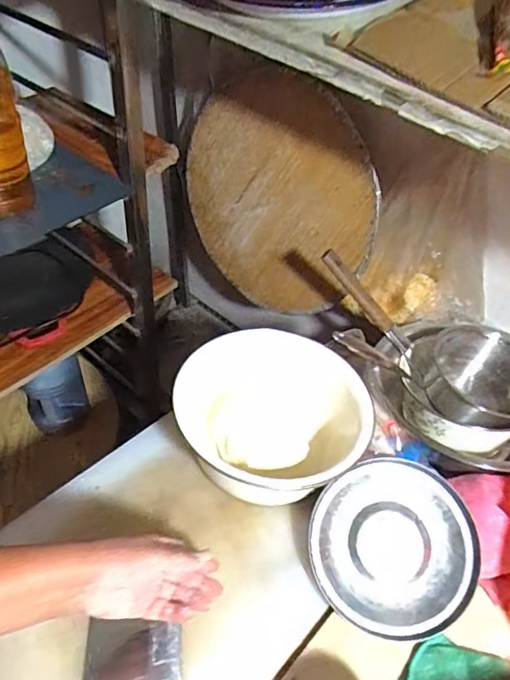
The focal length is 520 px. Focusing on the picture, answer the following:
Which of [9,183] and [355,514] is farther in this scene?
[9,183]

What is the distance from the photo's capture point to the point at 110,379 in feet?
4.403

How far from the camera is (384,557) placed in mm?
662

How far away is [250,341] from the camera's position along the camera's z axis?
0.805 metres

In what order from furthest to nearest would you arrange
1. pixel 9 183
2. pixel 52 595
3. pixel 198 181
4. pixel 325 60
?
pixel 198 181 → pixel 9 183 → pixel 325 60 → pixel 52 595

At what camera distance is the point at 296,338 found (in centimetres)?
81.1

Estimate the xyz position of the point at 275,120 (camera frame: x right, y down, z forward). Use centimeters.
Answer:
(3.6, -37.6, 89.4)

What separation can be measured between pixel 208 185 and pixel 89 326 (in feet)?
1.268

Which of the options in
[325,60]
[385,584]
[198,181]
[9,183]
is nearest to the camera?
[325,60]

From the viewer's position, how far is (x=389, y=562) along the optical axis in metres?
0.660

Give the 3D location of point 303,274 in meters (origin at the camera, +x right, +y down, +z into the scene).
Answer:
(0.092, -0.124, 0.982)

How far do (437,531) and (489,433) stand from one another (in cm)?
17.7

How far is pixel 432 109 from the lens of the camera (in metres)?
0.524

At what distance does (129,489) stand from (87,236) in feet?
2.311

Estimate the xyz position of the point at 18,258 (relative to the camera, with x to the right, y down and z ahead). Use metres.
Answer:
(-0.497, -0.171, 1.100)

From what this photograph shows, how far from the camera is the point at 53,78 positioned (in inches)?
47.29

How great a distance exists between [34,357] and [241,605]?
0.628 meters

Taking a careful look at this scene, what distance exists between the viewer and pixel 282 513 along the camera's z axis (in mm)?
699

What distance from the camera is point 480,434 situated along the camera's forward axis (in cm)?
76.1

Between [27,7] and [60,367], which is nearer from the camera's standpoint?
[27,7]

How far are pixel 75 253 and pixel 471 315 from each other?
785mm

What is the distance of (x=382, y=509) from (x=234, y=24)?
635 millimetres

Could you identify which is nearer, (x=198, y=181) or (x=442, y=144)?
(x=442, y=144)
